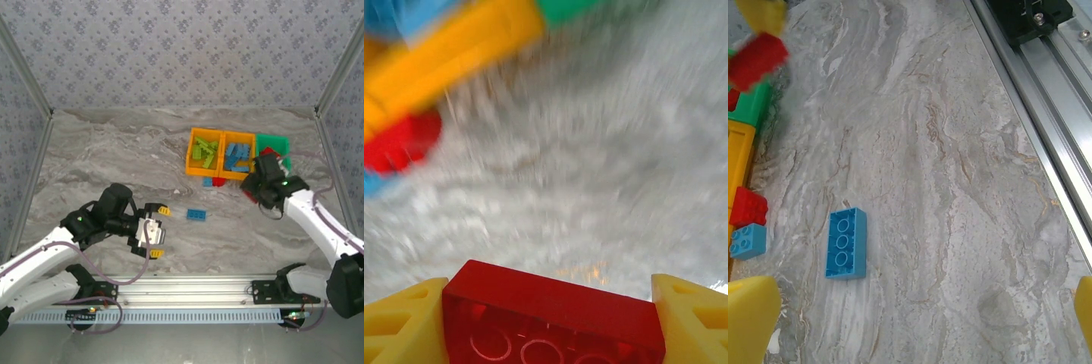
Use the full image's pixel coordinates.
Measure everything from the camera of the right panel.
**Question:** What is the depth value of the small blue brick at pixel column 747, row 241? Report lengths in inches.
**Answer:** 12.8 inches

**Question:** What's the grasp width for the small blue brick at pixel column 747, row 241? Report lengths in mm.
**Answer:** 37 millimetres

